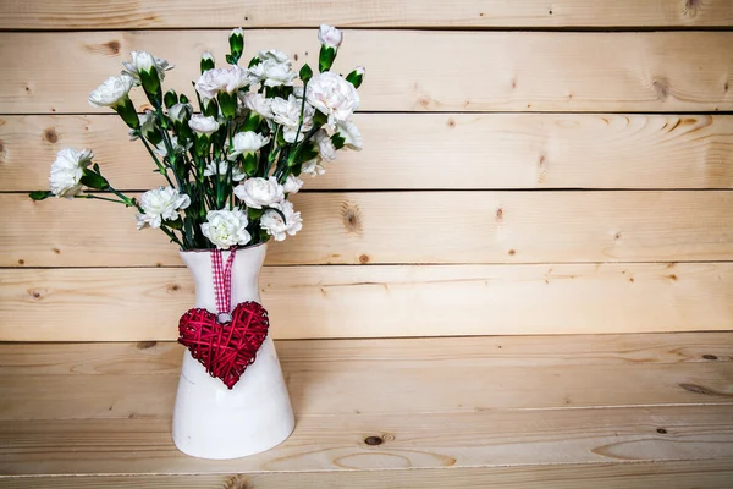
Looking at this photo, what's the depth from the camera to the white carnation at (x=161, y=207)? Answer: 91.3 centimetres.
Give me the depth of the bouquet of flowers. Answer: 96.5 centimetres.
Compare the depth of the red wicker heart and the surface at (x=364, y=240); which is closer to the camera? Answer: The red wicker heart.
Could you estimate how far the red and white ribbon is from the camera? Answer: 94.3 centimetres.
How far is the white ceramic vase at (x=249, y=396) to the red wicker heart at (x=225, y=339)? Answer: 7.4 centimetres.
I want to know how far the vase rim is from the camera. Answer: 93.8 centimetres.
